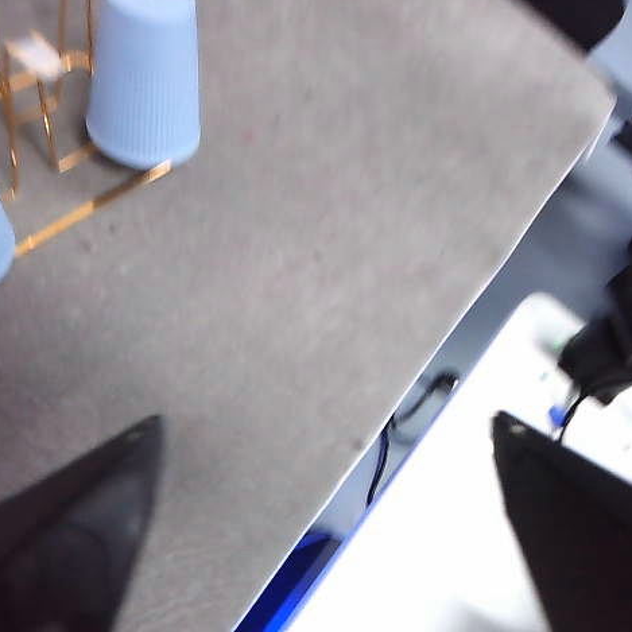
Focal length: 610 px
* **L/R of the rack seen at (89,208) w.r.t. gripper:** Left
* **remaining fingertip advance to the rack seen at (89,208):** 35.6 centimetres
